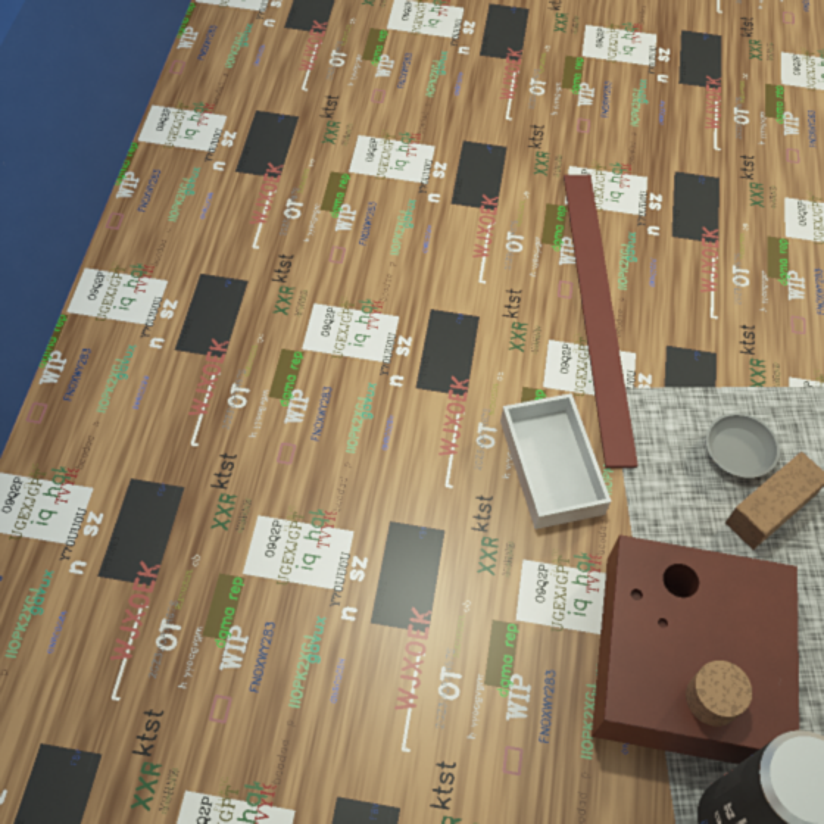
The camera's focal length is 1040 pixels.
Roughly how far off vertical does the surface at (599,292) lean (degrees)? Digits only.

90

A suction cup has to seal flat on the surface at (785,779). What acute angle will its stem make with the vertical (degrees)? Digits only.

0

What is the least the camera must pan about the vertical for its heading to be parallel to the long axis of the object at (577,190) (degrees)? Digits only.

5

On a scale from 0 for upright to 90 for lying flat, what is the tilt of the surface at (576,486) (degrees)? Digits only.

90

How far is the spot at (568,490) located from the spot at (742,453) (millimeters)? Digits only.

142

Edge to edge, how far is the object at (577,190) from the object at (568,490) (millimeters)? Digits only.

12

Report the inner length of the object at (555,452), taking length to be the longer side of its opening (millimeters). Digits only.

89

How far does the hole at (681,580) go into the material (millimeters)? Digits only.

43

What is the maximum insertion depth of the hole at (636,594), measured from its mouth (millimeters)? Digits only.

6

